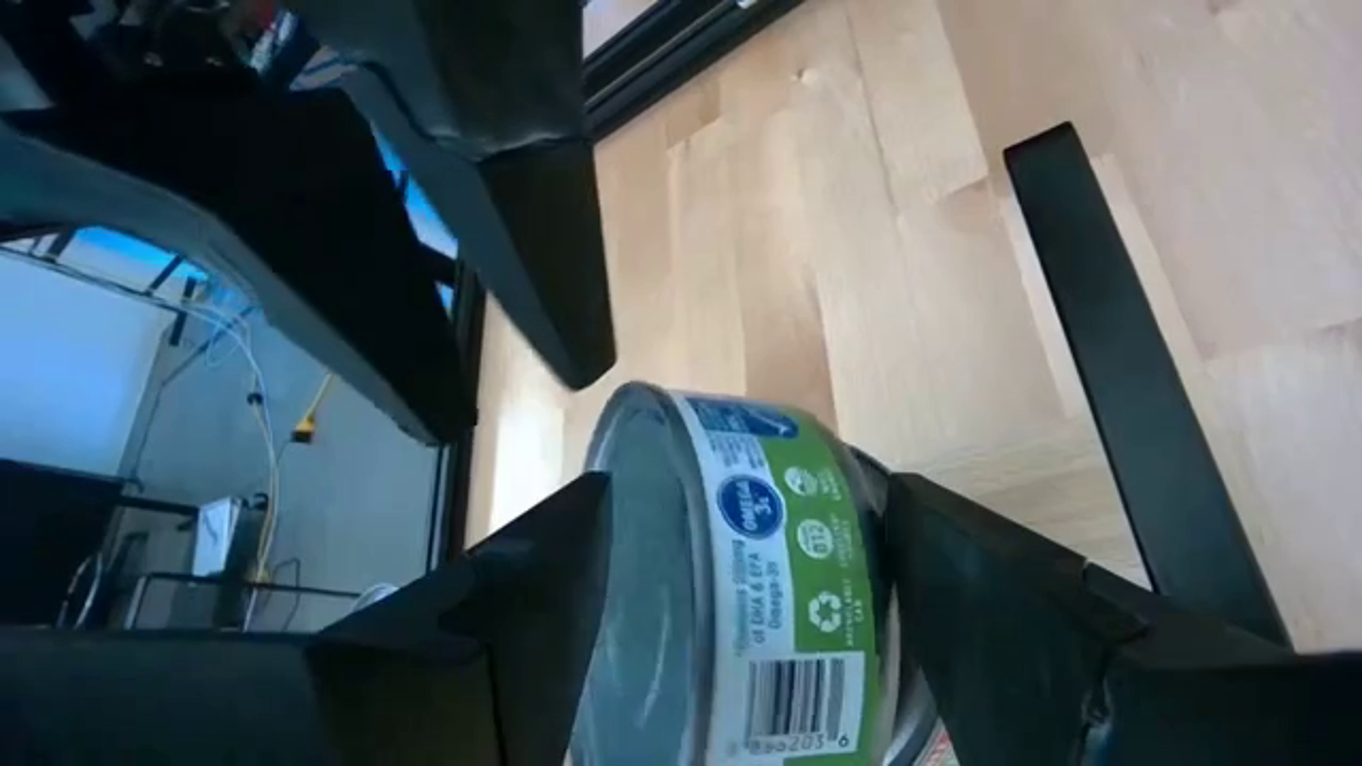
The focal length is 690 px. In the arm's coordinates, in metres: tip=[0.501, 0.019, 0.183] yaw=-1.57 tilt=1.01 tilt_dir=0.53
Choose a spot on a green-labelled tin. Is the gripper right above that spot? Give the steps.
Green-labelled tin: at (777, 586)
Spot straight below the gripper: (750, 509)
Offset right in the image ≈ 0.008 m
Offset up in the image ≈ -0.014 m
Image right, in the arm's axes = (cos(yaw), sin(yaw)) = (cos(-1.57), sin(-1.57)) = (0.001, -1.000)
Image up, in the arm's axes = (-sin(yaw), cos(yaw)) = (1.000, 0.001)
Move = offset right * image right + offset up * image up = 0.008 * (0.001, -1.000) + (-0.014) * (1.000, 0.001) = (-0.014, -0.008) m
Goal = tip + move = (0.501, 0.019) + (-0.014, -0.008) = (0.487, 0.011) m
Length of the move = sqrt((-0.014)^2 + (-0.008)^2) = 0.016 m
Lined up (within 0.02 m)? 0.016 < 0.02, so yes
